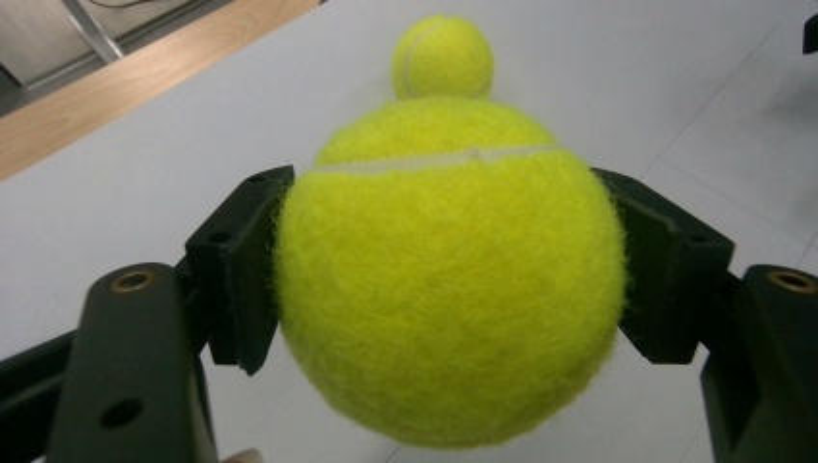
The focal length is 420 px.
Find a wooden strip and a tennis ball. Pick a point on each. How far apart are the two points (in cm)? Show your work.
Wooden strip: pixel (64, 116), depth ≈ 33.8 cm
Tennis ball: pixel (450, 255), depth ≈ 6.7 cm
Difference in the image plane ≈ 30.3 cm
Depth difference = 33.8 − 6.7 = 27.1 cm
Total distance = √(difference in the image plane² + depth difference²) = √(30.3² + 27.1²) = 40.7 cm
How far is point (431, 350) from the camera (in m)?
0.067
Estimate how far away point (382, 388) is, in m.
0.070
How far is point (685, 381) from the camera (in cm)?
19.7
